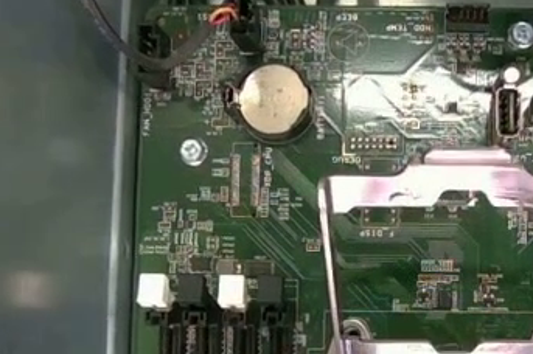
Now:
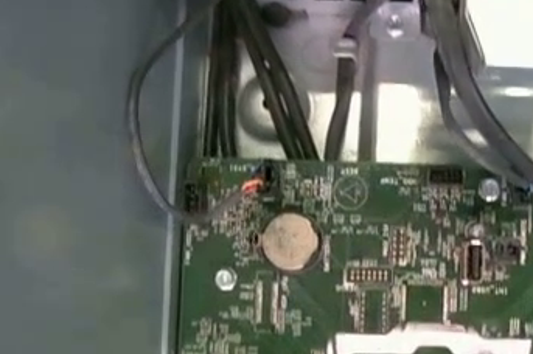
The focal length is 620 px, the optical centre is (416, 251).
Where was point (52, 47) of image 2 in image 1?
out of view
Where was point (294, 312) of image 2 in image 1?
[280, 192]
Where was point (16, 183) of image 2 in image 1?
out of view
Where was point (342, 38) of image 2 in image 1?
out of view
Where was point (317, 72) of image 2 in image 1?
out of view
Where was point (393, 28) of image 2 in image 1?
out of view
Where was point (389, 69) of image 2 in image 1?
out of view
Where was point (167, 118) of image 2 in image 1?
out of view
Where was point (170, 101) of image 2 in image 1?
out of view
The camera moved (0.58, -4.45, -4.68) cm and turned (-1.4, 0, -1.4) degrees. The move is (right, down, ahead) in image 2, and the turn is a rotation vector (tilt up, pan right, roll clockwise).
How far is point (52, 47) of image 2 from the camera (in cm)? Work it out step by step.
Match in image 1: out of view, so can't triangulate
Depth by eye ≈ 14.4 cm
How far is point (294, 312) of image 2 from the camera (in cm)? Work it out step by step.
Match in image 1: (280, 192)
Lens distortion: small
Without the rotation = (280, 192) rotated by (1.4, 0, 1.4) degrees = (281, 173)
Shift in y = 173 - 312 = -139 px
Pixels from centre = 173 - 251 = -78 px
Depth = (focal length * move down - pixels from centre * move ahead) / shift = (620 * (-4.45) - (-78) * (-4.68)) / (-139) = (-2759 - 365.04) / (-139) = -3124.04 / (-139) = 22.5 cm
